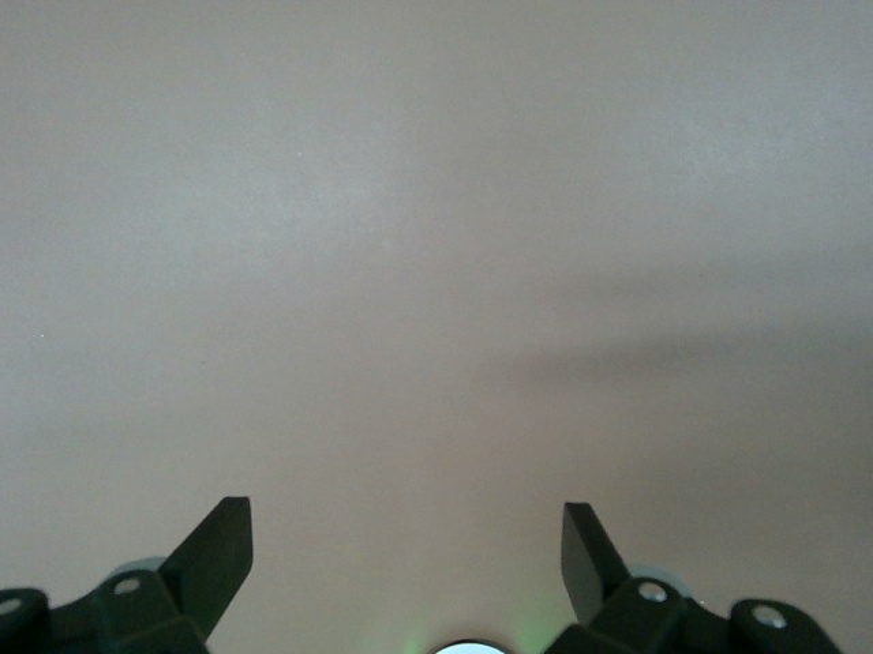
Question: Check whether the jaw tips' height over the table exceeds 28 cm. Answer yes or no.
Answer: Yes.

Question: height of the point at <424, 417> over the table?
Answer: Approx. 0.0 cm.

